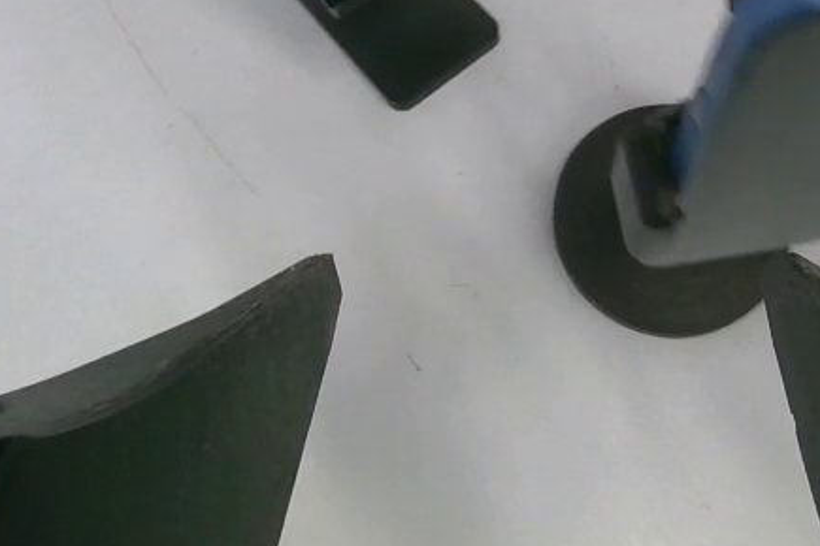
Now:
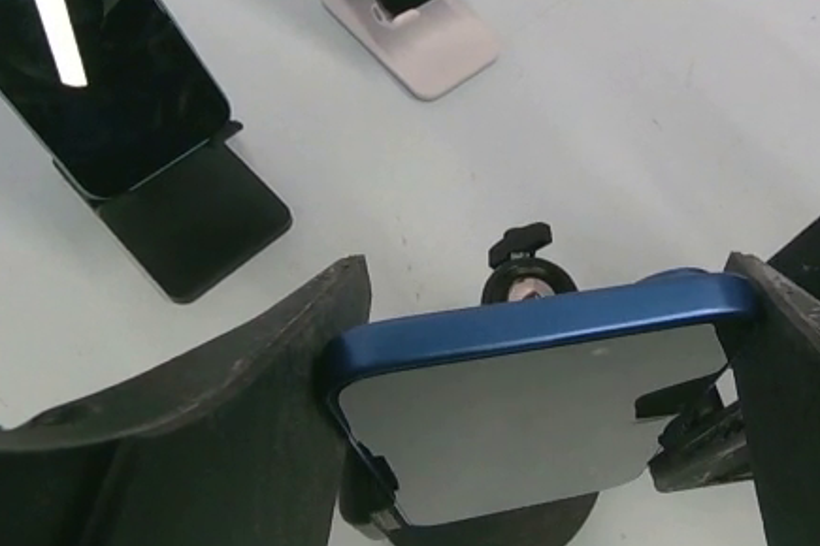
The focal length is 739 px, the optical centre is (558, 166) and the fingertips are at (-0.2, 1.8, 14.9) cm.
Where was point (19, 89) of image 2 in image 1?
out of view
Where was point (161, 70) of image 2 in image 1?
out of view
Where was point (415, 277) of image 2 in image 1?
[622, 96]
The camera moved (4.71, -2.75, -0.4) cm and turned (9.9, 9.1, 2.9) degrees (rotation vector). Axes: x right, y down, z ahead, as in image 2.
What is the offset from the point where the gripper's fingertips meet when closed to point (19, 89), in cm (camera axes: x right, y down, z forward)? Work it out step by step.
Same point in image 1: out of view, so can't triangulate
Depth by eye ≈ 28.8 cm
Right of the camera ≈ -21.3 cm
Down from the camera ≈ -3.0 cm
Offset = (right, down, depth) - fingertips = (-21.3, -3.0, 28.8) - (-0.2, 1.8, 14.9) = (-21.1, -4.8, 13.9) cm
Would closing now pinch that exact spot? no
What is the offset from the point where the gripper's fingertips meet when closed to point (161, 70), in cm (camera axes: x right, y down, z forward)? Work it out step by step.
Same point in image 1: out of view, so can't triangulate
Depth by eye ≈ 31.9 cm
Right of the camera ≈ -17.3 cm
Down from the camera ≈ -4.2 cm
Offset = (right, down, depth) - fingertips = (-17.3, -4.2, 31.9) - (-0.2, 1.8, 14.9) = (-17.1, -6.0, 17.0) cm
Would closing now pinch that exact spot? no
